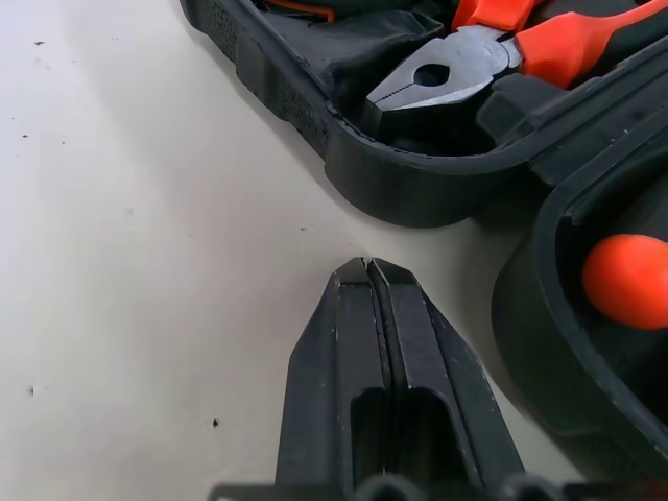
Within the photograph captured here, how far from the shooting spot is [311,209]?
0.113 meters

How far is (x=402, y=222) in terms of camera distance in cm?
10.4

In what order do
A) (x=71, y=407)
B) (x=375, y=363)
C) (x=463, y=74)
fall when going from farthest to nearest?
(x=463, y=74) > (x=71, y=407) > (x=375, y=363)

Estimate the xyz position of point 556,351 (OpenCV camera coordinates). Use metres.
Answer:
(0.039, 0.017, 0.072)

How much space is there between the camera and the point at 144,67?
135mm

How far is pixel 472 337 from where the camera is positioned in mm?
96

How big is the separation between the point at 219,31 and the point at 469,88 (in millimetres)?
73

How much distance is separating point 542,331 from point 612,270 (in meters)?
0.022

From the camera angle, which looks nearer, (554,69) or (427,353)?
(427,353)

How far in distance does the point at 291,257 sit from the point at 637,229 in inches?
2.99

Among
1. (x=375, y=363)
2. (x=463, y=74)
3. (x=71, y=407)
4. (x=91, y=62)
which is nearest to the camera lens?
(x=375, y=363)

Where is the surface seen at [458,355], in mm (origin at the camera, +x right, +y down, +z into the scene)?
(20, 16, 66)

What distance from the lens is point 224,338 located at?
9.3 cm

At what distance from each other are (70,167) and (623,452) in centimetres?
13.9

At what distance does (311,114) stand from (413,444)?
0.074 metres

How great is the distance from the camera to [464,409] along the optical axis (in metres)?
0.058

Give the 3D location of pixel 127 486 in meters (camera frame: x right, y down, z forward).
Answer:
(-0.039, 0.044, 0.077)

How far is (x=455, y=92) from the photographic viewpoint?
0.104 m

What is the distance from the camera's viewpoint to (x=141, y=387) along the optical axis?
3.37 inches

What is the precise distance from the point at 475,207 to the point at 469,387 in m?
0.052

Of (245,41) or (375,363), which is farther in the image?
(245,41)

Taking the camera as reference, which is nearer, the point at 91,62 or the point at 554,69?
the point at 554,69

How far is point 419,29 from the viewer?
12.2cm
